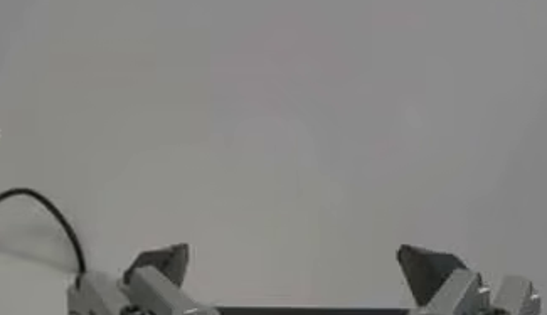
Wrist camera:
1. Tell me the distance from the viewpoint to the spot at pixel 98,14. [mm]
571 millimetres
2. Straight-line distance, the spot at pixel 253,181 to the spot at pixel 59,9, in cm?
28.3 centimetres
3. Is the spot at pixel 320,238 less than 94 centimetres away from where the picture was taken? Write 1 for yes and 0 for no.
1
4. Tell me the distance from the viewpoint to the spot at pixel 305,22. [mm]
508 millimetres
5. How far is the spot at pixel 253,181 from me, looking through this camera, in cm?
53.7 centimetres
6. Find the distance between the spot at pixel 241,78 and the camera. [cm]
53.1 centimetres
